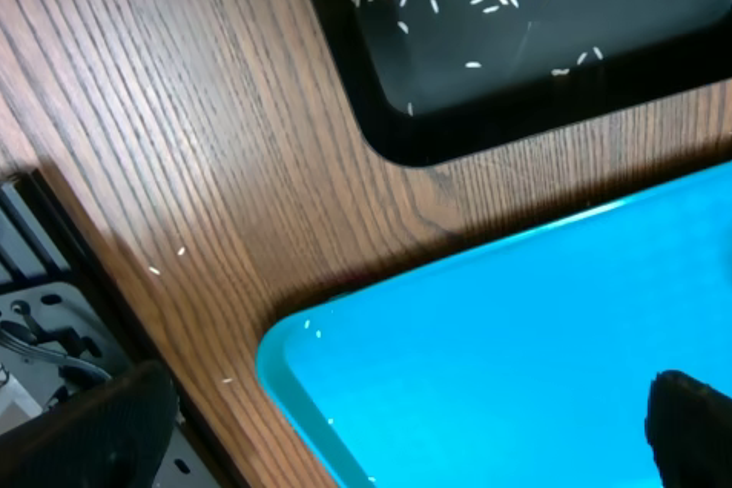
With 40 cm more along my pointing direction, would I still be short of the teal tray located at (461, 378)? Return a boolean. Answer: False
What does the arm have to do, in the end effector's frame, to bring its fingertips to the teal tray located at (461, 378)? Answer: Right by 32 mm, down by 172 mm, forward by 178 mm.
